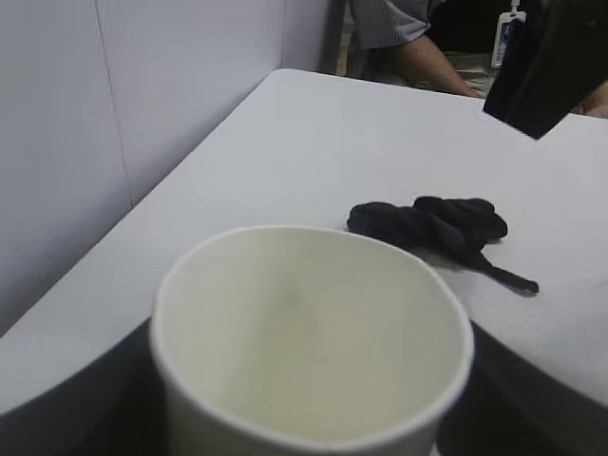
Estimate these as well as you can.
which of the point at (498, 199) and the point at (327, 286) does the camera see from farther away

the point at (498, 199)

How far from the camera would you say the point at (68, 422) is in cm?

6.8 cm

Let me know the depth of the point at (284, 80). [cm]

69.0 cm

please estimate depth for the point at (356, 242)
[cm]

12.7 cm

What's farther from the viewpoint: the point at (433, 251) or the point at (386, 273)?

the point at (433, 251)

